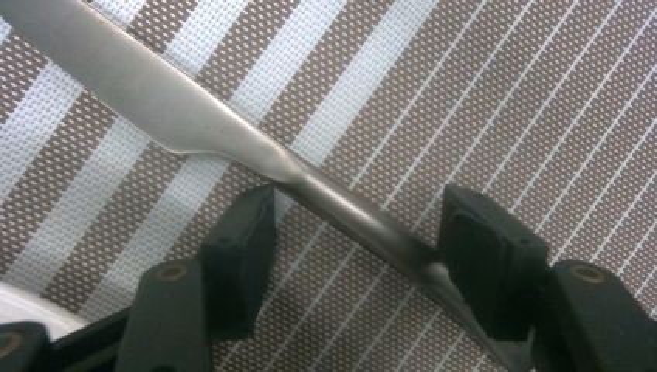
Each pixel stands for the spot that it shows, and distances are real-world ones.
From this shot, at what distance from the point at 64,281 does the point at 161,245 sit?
0.105ft

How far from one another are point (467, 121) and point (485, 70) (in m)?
0.02

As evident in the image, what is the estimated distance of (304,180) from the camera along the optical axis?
0.11 meters

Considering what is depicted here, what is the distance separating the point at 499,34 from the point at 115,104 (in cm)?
13.0

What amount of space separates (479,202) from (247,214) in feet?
0.19

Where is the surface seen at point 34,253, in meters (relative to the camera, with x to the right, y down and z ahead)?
(-0.092, 0.021, 0.105)

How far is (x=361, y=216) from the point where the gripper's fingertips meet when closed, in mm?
5

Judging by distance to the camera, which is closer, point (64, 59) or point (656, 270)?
point (64, 59)

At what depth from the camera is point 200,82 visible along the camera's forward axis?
106 mm

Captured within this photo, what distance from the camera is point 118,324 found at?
6.3 centimetres

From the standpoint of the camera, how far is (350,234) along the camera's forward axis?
0.381 feet

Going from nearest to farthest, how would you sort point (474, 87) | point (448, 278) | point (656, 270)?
point (448, 278) < point (474, 87) < point (656, 270)

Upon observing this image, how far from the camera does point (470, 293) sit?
0.265 feet

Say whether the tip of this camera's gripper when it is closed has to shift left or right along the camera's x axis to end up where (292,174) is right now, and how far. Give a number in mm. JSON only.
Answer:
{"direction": "left", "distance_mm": 21}

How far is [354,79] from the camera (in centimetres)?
11.3

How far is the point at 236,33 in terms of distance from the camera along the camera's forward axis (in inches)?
4.18

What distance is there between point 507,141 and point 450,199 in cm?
5.2

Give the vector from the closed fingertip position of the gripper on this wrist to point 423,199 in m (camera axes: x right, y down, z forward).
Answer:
(0.026, -0.002, 0.009)

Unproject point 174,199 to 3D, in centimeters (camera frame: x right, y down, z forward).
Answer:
(-5.0, 0.4, 10.9)

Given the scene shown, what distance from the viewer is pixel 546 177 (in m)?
0.13

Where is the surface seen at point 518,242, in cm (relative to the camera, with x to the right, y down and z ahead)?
(3.8, 1.1, 6.7)

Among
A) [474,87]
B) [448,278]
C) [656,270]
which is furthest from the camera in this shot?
[656,270]

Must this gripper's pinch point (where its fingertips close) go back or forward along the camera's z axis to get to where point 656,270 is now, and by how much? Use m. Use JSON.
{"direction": "forward", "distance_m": 0.028}

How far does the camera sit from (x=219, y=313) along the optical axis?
0.07 metres

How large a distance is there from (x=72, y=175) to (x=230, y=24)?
2.69 inches

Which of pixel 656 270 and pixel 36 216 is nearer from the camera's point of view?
pixel 36 216
